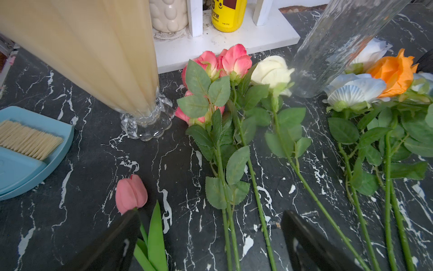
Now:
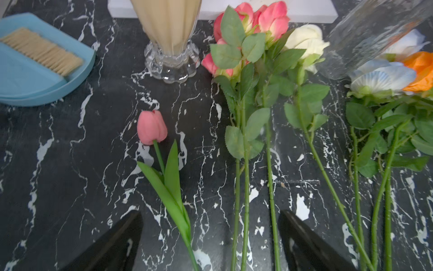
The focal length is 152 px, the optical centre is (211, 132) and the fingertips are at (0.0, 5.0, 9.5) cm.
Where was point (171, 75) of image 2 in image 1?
[147, 132]
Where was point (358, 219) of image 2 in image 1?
[369, 250]
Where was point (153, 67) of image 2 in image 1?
[128, 129]
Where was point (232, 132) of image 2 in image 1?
[211, 183]
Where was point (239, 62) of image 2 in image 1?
[208, 109]
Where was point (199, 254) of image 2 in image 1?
out of view
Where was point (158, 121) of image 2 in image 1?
[135, 188]
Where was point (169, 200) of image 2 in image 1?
out of view
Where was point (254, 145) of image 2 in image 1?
[240, 187]
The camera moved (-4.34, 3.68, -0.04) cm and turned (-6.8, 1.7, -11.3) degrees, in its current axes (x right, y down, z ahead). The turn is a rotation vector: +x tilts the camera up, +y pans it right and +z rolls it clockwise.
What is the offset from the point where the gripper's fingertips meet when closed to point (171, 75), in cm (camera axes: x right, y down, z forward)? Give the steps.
In image 1: (147, 132)
Lens distortion: small
Corrected for the turn = (147, 132) rotated by (6.8, -1.7, 11.3) degrees = (144, 101)
Parallax in x = 144 - 171 = -27 px
Pixels from centre = 144 - 211 = -67 px
Depth = (focal length × move right - pixels from centre × move ahead) / parallax = (152 × (-4.34) - (-67) × (-0.04)) / (-27) = (-659.68 - 2.68) / (-27) = -662.36 / (-27) = 24.5 cm
Right of the camera ≈ -6.5 cm
Down from the camera ≈ -8.7 cm
Offset = (right, down, depth) - fingertips = (-6.5, -8.7, 24.5) - (0.0, 5.0, 9.5) = (-6.5, -13.7, 15.0) cm
Between the fingers? no
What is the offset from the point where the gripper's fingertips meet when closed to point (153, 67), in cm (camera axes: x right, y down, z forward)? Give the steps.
In image 1: (128, 129)
Lens distortion: small
Corrected for the turn = (128, 129) rotated by (6.8, -1.7, 11.3) degrees = (125, 93)
Parallax in x = 125 - 153 = -28 px
Pixels from centre = 125 - 211 = -86 px
Depth = (focal length × move right - pixels from centre × move ahead) / parallax = (152 × (-4.34) - (-86) × (-0.04)) / (-28) = (-659.68 - 3.44) / (-28) = -663.12 / (-28) = 23.7 cm
Right of the camera ≈ -9.2 cm
Down from the camera ≈ -9.5 cm
Offset = (right, down, depth) - fingertips = (-9.2, -9.5, 23.7) - (0.0, 5.0, 9.5) = (-9.2, -14.5, 14.2) cm
Between the fingers? no
